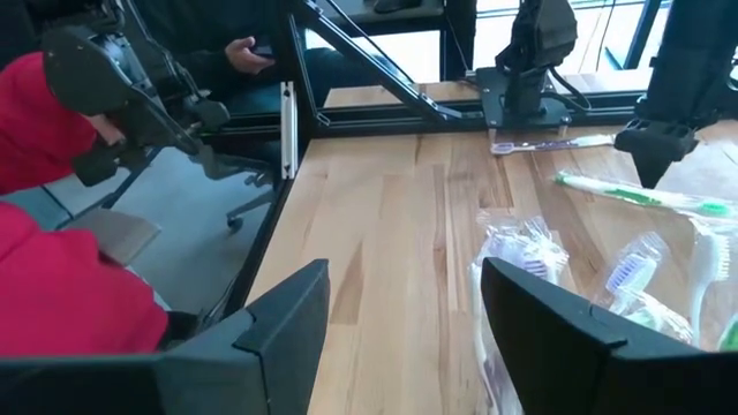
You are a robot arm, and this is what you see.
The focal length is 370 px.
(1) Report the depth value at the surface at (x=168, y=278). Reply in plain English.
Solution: Somewhere near 1.50 m.
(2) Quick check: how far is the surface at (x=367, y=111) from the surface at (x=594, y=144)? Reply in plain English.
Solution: Close to 0.36 m.
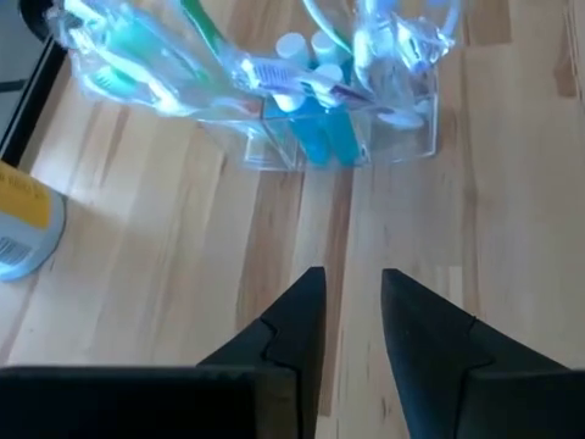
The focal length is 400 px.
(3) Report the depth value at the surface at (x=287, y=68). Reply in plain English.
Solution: Somewhere near 0.22 m.
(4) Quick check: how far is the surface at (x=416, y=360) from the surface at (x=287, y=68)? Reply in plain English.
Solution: Close to 0.19 m.
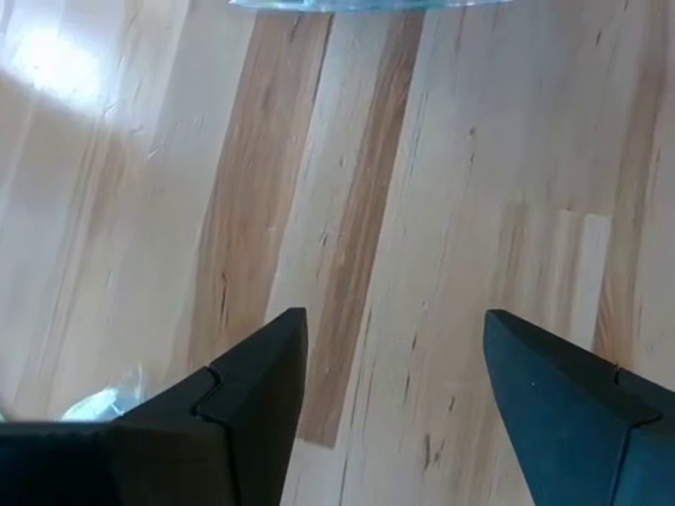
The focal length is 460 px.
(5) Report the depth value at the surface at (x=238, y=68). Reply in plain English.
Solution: Somewhere near 0.23 m.
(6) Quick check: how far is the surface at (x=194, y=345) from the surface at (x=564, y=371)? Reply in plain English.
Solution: Close to 0.18 m.
